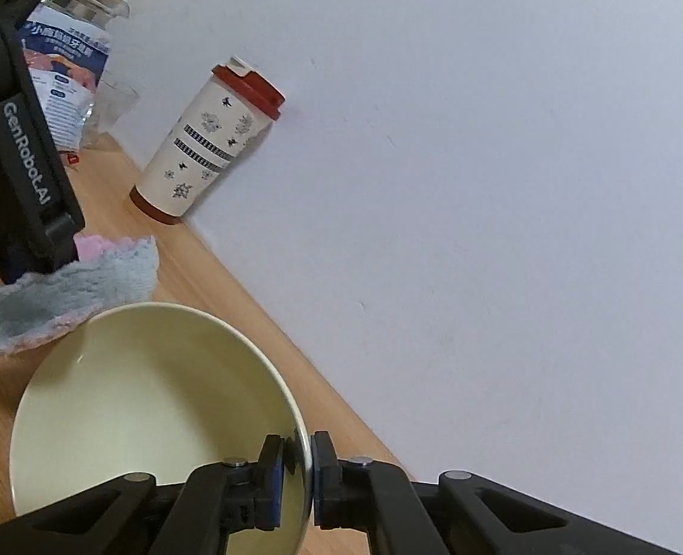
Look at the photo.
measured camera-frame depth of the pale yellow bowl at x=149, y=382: 0.152 m
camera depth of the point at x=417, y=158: 0.482 m
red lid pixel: x=249, y=91
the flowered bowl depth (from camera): not in this picture
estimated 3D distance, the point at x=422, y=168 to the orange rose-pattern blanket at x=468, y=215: no orange rose-pattern blanket in view
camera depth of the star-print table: star-print table not found
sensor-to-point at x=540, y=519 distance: 0.070 m
